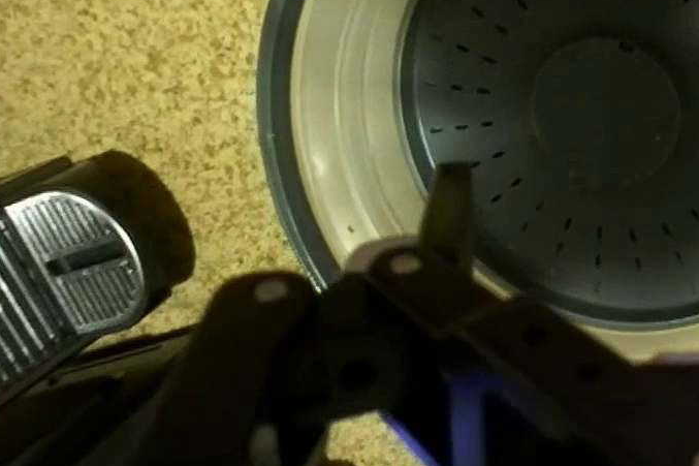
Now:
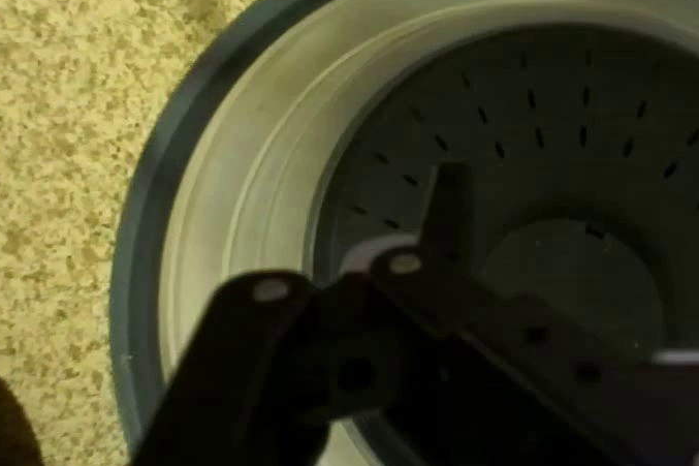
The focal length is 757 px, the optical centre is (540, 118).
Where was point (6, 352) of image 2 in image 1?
[155, 150]
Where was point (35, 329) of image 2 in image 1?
[176, 131]
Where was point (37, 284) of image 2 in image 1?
[175, 96]
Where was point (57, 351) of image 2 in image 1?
[195, 149]
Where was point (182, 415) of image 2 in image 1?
on the gripper
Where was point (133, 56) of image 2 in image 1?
out of view
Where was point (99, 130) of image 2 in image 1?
out of view
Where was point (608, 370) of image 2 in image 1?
on the gripper
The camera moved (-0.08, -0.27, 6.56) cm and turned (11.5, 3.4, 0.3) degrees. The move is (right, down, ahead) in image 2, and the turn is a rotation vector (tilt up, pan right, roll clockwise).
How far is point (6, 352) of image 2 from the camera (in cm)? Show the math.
Match in image 1: (155, 150)
Lens distortion: small
Corrected for the turn = (155, 150) rotated by (-11.5, -3.4, -0.3) degrees = (84, 312)
Parallax in x = 84 - 6 = 78 px
Pixels from centre = 84 - 540 = -456 px
Depth = (focal length * move right - pixels from centre * move ahead) / parallax = (757 * (-0.08) - (-456) * 6.56) / 78 = (-60.56 - (-2991.36)) / 78 = 2930.8 / 78 = 37.6 cm
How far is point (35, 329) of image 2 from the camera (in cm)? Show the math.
Match in image 1: (176, 131)
Lens distortion: small
Corrected for the turn = (176, 131) rotated by (-11.5, -3.4, -0.3) degrees = (109, 291)
Parallax in x = 109 - 35 = 74 px
Pixels from centre = 109 - 540 = -431 px
Depth = (focal length * move right - pixels from centre * move ahead) / parallax = (757 * (-0.08) - (-431) * 6.56) / 74 = (-60.56 - (-2827.36)) / 74 = 2766.8 / 74 = 37.4 cm
